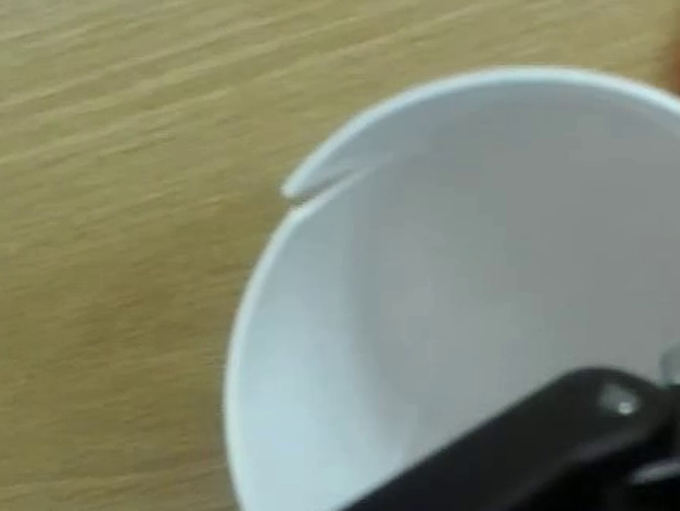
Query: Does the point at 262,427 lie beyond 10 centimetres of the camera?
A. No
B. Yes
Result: B
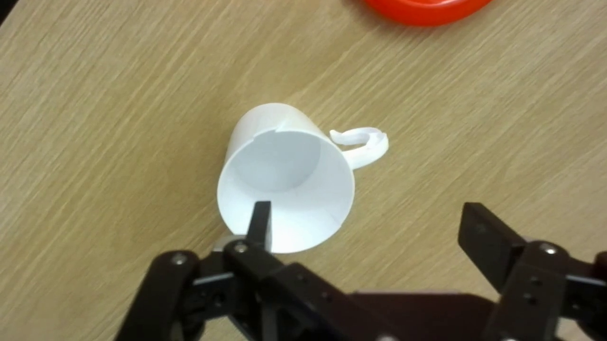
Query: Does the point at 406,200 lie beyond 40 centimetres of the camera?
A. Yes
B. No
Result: B
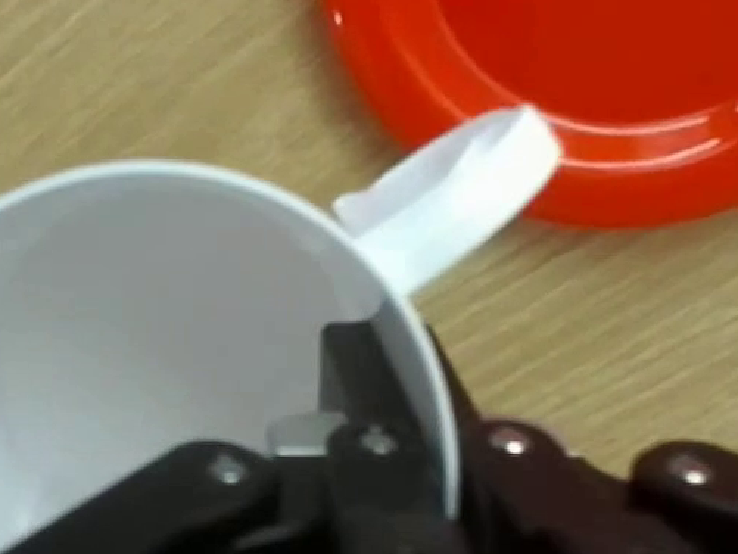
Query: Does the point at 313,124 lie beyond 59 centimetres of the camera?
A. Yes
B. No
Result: B
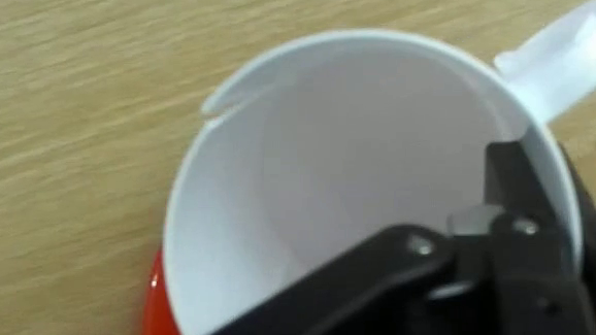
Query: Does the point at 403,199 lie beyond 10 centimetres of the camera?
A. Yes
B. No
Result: A
